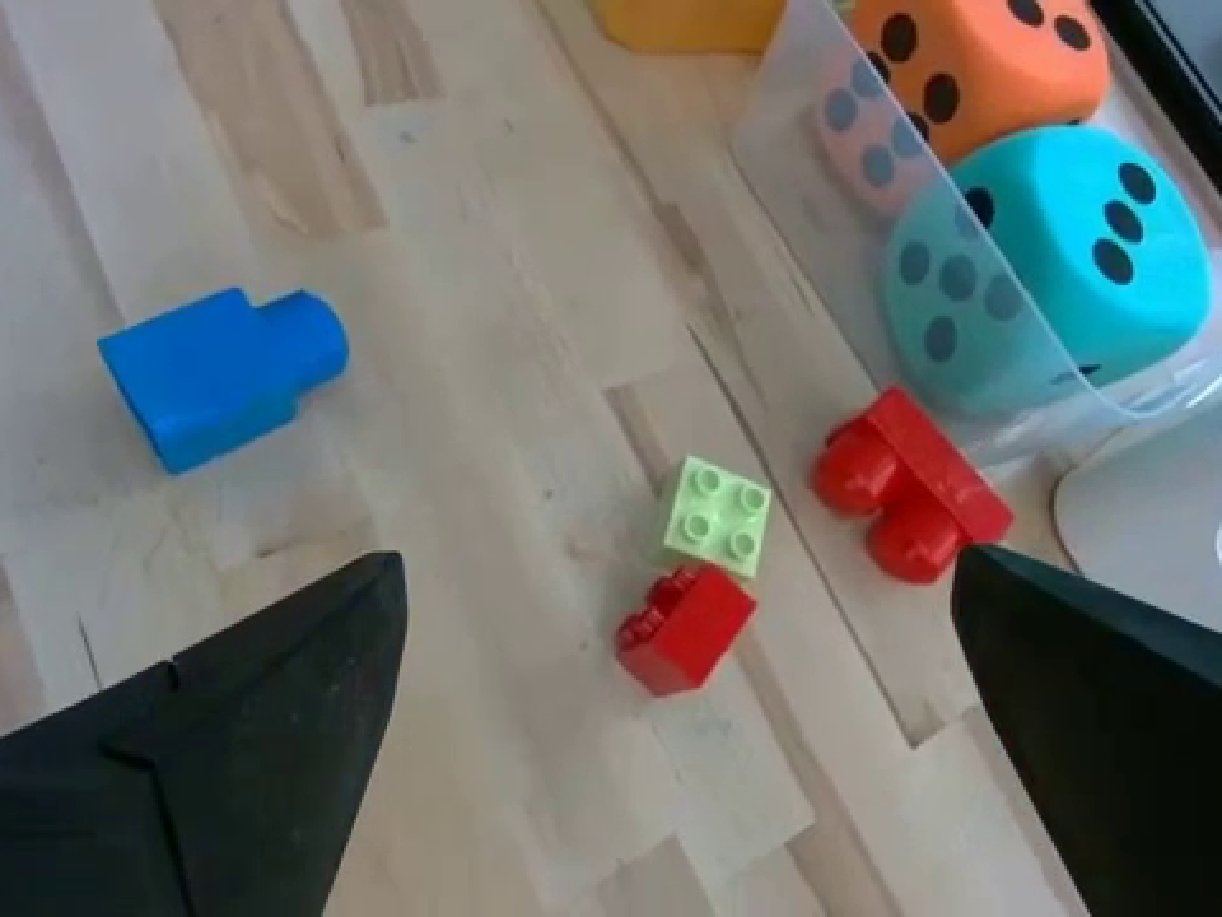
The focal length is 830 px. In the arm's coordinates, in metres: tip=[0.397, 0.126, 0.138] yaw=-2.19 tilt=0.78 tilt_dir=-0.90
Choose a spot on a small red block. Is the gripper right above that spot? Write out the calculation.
Small red block: at (683, 625)
Going straight down, the gripper lands at: (526, 703)
Offset right in the picture: about 0.039 m
Offset up in the picture: about 0.019 m
Picture right, in the arm's axes = (cos(yaw), sin(yaw)) = (cos(-2.19), sin(-2.19)) = (-0.580, -0.814)
Picture up, in the arm's axes = (-sin(yaw), cos(yaw)) = (0.814, -0.580)
Move = offset right * picture right + offset up * picture up = 0.039 * (-0.580, -0.814) + 0.019 * (0.814, -0.580) = (-0.007, -0.043) m
New position = tip + move = (0.397, 0.126) + (-0.007, -0.043) = (0.390, 0.083) m
Length of the move = sqrt((-0.007)^2 + (-0.043)^2) = 0.044 m
Lined up (within 0.02 m)? 0.044 >= 0.02, so no
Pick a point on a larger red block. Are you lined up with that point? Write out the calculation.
Larger red block: at (907, 485)
Going straight down, the gripper lands at: (526, 703)
Offset right in the picture: about 0.126 m
Offset up in the picture: about 0.074 m
Picture right, in the arm's axes = (cos(yaw), sin(yaw)) = (cos(-2.19), sin(-2.19)) = (-0.580, -0.814)
Picture up, in the arm's axes = (-sin(yaw), cos(yaw)) = (0.814, -0.580)
Move = offset right * picture right + offset up * picture up = 0.126 * (-0.580, -0.814) + 0.074 * (0.814, -0.580) = (-0.013, -0.145) m
New position = tip + move = (0.397, 0.126) + (-0.013, -0.145) = (0.384, -0.019) m
Length of the move = sqrt((-0.013)^2 + (-0.145)^2) = 0.146 m
Lined up (within 0.02 m)? 0.146 >= 0.02, so no
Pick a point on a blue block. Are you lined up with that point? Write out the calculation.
Blue block: at (222, 373)
Going straight down, the gripper lands at: (526, 703)
Offset right in the picture: about -0.090 m
Offset up in the picture: about 0.076 m
Picture right, in the arm's axes = (cos(yaw), sin(yaw)) = (cos(-2.19), sin(-2.19)) = (-0.580, -0.814)
Picture up, in the arm's axes = (-sin(yaw), cos(yaw)) = (0.814, -0.580)
Move = offset right * picture right + offset up * picture up = -0.090 * (-0.580, -0.814) + 0.076 * (0.814, -0.580) = (0.114, 0.029) m
New position = tip + move = (0.397, 0.126) + (0.114, 0.029) = (0.511, 0.155) m
Length of the move = sqrt(0.114^2 + 0.029^2) = 0.118 m
Lined up (within 0.02 m)? 0.118 >= 0.02, so no
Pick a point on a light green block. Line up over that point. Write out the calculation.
Light green block: at (721, 513)
Going straight down, the gripper lands at: (526, 703)
Offset right in the picture: about 0.057 m
Offset up in the picture: about 0.058 m
Picture right, in the arm's axes = (cos(yaw), sin(yaw)) = (cos(-2.19), sin(-2.19)) = (-0.580, -0.814)
Picture up, in the arm's axes = (-sin(yaw), cos(yaw)) = (0.814, -0.580)
Move = offset right * picture right + offset up * picture up = 0.057 * (-0.580, -0.814) + 0.058 * (0.814, -0.580) = (0.014, -0.080) m
New position = tip + move = (0.397, 0.126) + (0.014, -0.080) = (0.411, 0.046) m
Length of the move = sqrt(0.014^2 + (-0.080)^2) = 0.081 m
Already lined up (within 0.02 m)? 0.081 >= 0.02, so no
